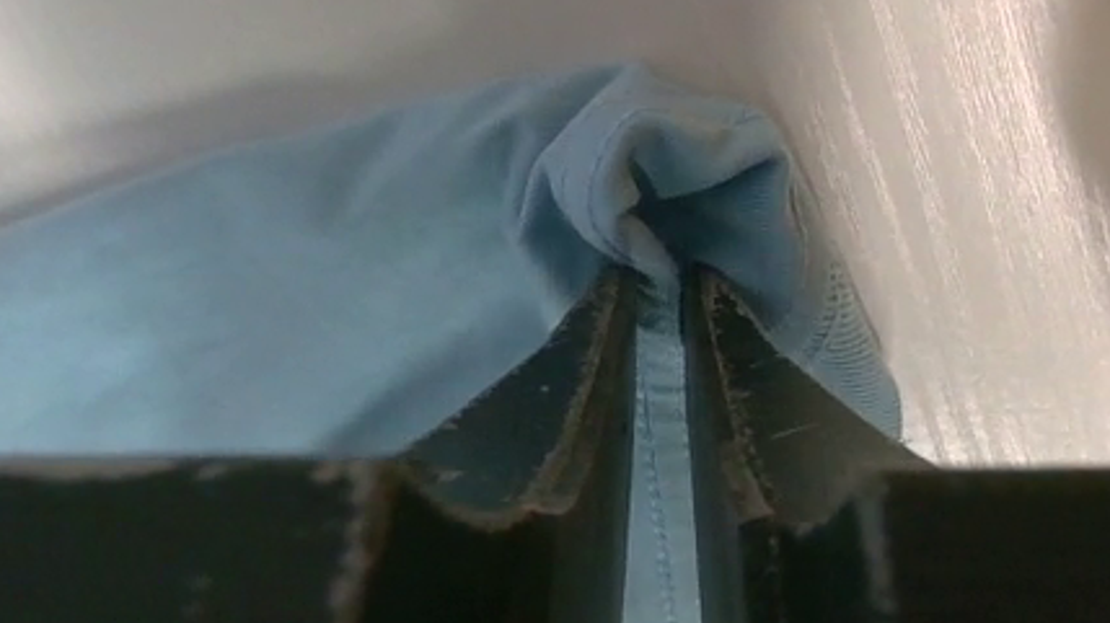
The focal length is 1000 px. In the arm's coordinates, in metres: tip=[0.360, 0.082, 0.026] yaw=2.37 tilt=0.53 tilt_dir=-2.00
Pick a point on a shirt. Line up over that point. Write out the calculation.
Shirt: at (348, 301)
Going straight down, the gripper lands at: (660, 280)
Error right in the picture ~ -0.052 m
Error up in the picture ~ -0.010 m
Picture right, in the arm's axes = (cos(yaw), sin(yaw)) = (cos(2.37), sin(2.37)) = (-0.717, 0.697)
Picture up, in the arm's axes = (-sin(yaw), cos(yaw)) = (-0.697, -0.717)
Move = error right * picture right + error up * picture up = -0.052 * (-0.717, 0.697) + (-0.010) * (-0.697, -0.717) = (0.044, -0.029) m
New position = tip + move = (0.360, 0.082) + (0.044, -0.029) = (0.404, 0.053) m
Length of the move = sqrt(0.044**2 + (-0.029)**2) = 0.053 m
Lined up before the move (within 0.02 m)? 0.053 >= 0.02, so no
